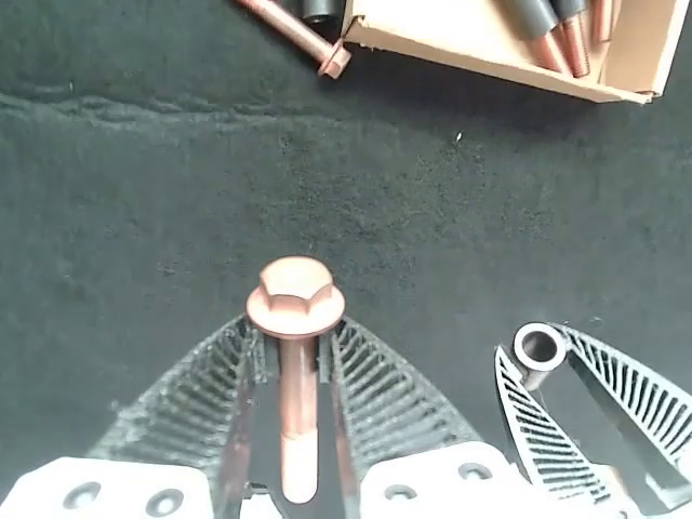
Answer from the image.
Give me the direct distance from the bolt @ (x=294, y=308) to the point at (x=180, y=93). No need to be exact.
Close to 17 centimeters.
Give me the direct distance from the point at (x=375, y=36) to the point at (x=125, y=367). No need to be exact.
Close to 21 centimeters.
Give me the direct distance from the point at (x=604, y=57) to the point at (x=29, y=353). No need to be exact.
Close to 34 centimeters.
Give me the direct distance from the point at (x=17, y=454) to the point at (x=487, y=117). No need to be exact.
Close to 31 centimeters.
Depth-wise, the point at (x=375, y=36) or the bolt @ (x=294, y=308): which comes first?
The bolt @ (x=294, y=308) is closer to the camera.
How far into the scene is the point at (x=487, y=117), counting from the camera? No need to be exact.
Depth: 26 centimeters.
is the camera less than 10 centimeters away from the point at (x=180, y=93)
(Y/N)
N.
